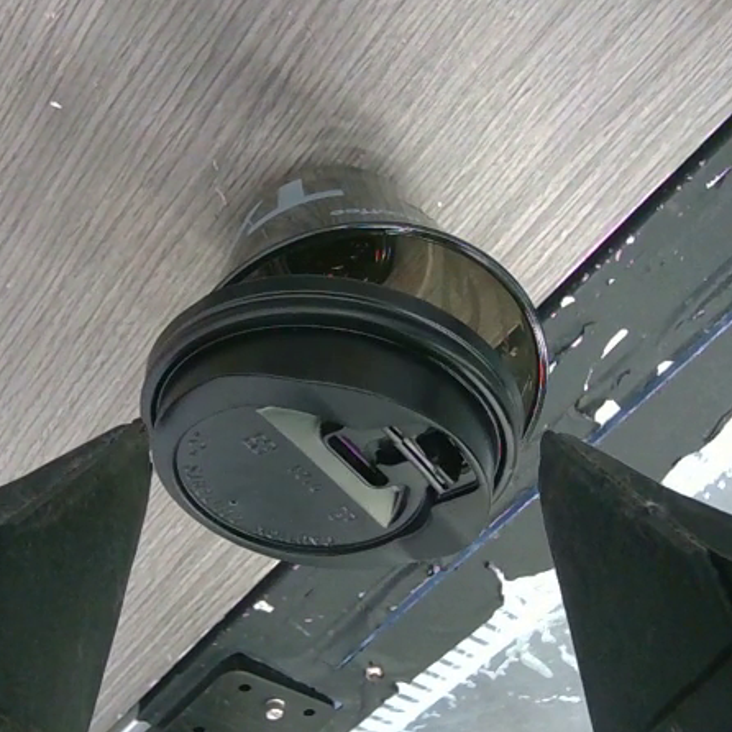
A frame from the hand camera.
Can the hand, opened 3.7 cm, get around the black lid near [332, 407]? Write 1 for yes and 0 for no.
0
